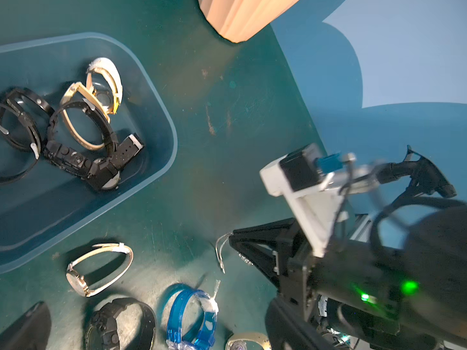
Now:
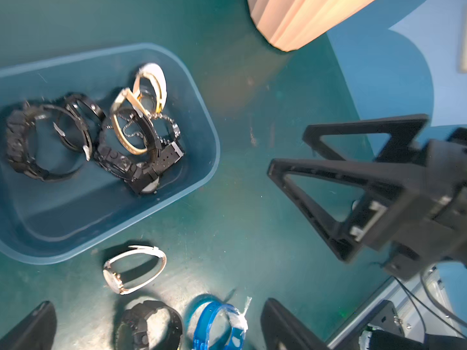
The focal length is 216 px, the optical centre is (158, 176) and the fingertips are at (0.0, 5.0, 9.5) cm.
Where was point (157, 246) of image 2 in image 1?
[123, 242]
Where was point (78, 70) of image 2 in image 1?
[17, 61]
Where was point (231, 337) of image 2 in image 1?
[204, 322]
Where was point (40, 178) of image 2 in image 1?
out of view
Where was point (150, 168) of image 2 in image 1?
[108, 163]
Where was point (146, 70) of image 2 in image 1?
[97, 65]
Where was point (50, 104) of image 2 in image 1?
out of view
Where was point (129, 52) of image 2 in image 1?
[74, 42]
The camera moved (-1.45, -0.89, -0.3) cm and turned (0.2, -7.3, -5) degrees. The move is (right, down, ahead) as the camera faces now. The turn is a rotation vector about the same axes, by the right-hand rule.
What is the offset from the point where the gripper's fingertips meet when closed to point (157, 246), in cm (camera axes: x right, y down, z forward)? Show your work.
Same point in image 1: (123, 242)
Lens distortion: small
Without the rotation = (123, 242) rotated by (-0.2, 7.3, 5) degrees = (145, 240)
Shift in x = 145 - 157 = -12 px
Pixels from centre = 145 - 158 = -13 px
Depth = (focal length * move right - pixels from centre * move ahead) / shift = (216 * (-1.45) - (-13) * (-0.3)) / (-12) = (-313.2 - 3.9) / (-12) = -317.1 / (-12) = 26.4 cm
Right of the camera: about -0.2 cm
Down from the camera: about 8.0 cm
From the fingertips = (right, down, depth) - fingertips = (-0.2, 8.0, 26.4) - (0.0, 5.0, 9.5) = (-0.2, 3.0, 16.9) cm
If I closed now, would that point be between the fingertips? no
